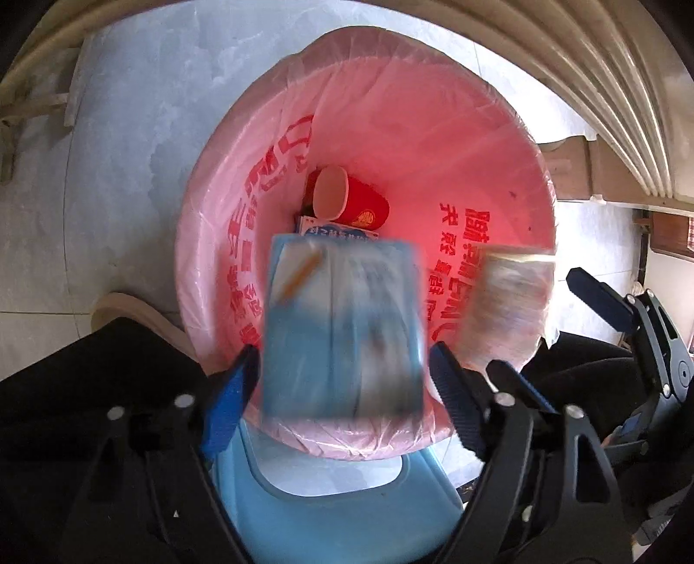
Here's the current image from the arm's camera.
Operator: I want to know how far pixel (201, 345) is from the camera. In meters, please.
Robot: Looks like 0.101m.
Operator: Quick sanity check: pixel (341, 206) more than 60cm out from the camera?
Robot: no
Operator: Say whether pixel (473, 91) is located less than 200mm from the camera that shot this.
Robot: yes
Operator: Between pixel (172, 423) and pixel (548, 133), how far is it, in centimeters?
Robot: Best guess: 90.0cm.
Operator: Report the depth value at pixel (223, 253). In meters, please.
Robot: About 0.126m.
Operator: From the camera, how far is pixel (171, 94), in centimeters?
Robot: 26.2cm, roughly.
